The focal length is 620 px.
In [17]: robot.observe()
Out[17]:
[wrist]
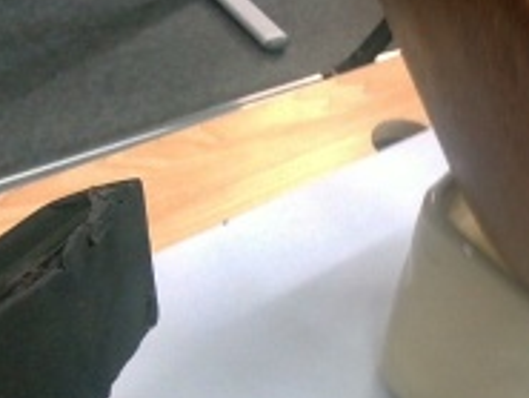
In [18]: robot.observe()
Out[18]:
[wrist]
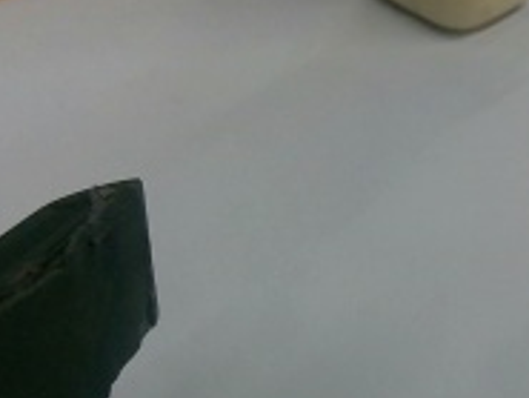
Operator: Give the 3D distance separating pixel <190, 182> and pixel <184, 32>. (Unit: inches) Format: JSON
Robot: {"answer_in": 4.3}
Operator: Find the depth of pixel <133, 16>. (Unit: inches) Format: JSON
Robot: {"answer_in": 13.6}
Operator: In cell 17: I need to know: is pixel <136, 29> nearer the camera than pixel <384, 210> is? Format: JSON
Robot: {"answer": false}
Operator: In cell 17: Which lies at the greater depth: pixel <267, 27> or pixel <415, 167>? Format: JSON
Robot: {"answer": "pixel <267, 27>"}
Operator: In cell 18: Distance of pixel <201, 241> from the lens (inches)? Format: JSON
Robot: {"answer_in": 9.2}
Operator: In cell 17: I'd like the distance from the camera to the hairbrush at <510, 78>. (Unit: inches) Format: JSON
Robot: {"answer_in": 4.0}
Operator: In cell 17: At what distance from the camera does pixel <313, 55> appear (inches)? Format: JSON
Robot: {"answer_in": 61.2}
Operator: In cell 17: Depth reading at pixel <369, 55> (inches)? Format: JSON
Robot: {"answer_in": 56.8}
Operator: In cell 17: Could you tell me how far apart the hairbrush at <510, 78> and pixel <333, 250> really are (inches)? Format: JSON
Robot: {"answer_in": 8.9}
